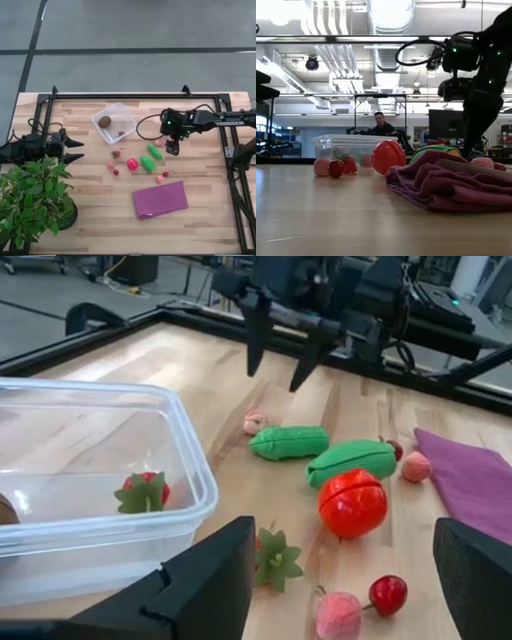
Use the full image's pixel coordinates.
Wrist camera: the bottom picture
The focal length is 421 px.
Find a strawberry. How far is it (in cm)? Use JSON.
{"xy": [146, 491], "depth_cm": 28.3}
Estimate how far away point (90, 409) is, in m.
0.33
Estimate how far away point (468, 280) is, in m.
3.40
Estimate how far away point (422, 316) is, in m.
0.77
